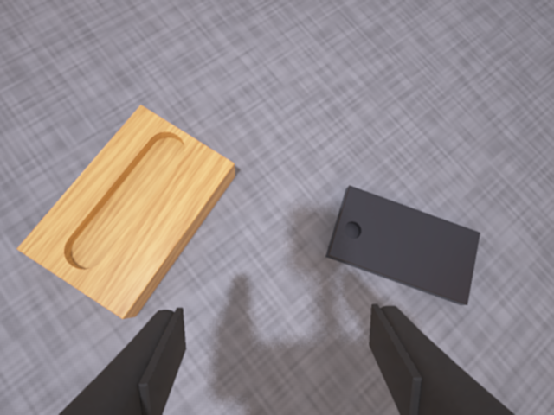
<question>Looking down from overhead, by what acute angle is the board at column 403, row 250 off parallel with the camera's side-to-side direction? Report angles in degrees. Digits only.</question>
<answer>19</answer>
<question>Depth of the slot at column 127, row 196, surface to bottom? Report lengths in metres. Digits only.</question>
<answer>0.01</answer>
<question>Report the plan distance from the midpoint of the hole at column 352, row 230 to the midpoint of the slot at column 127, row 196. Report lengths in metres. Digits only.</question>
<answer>0.17</answer>
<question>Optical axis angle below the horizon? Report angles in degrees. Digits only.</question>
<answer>74</answer>
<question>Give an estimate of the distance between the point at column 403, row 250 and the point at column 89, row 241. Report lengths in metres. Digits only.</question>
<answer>0.24</answer>
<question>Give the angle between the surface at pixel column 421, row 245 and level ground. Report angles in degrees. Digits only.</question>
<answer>0</answer>
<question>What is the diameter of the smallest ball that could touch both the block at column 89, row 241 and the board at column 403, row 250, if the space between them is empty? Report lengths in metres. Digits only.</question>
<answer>0.09</answer>
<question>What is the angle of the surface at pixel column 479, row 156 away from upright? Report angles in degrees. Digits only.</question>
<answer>90</answer>
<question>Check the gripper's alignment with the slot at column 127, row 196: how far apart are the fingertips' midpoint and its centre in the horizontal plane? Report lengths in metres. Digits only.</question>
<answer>0.13</answer>
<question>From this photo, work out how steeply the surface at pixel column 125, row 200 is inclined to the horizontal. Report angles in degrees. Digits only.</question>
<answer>0</answer>
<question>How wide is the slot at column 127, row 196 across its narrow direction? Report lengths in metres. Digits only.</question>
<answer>0.03</answer>
